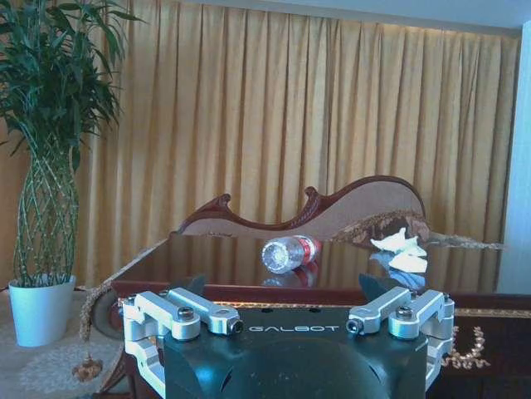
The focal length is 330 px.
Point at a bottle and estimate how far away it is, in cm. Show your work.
Pixel: (284, 253)
Edge pixels: (284, 237), (296, 267)
Size in pixels = √((296 − 284)² + (267 − 237)²) = 32 px
Actual size ≈ 6.1 cm
Distance = focal length × actual size / size in pixels = 330 × 6.1 / 32 = 62.9 cm
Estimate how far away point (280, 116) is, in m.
2.668
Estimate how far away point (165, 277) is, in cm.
54.0
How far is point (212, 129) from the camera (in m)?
2.633
